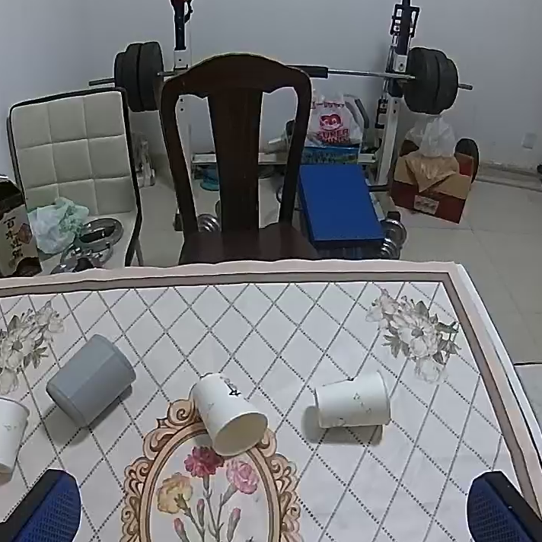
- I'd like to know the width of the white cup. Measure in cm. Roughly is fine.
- 6 cm.
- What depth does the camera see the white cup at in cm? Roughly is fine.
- 54 cm.
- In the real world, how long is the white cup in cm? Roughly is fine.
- 11 cm.
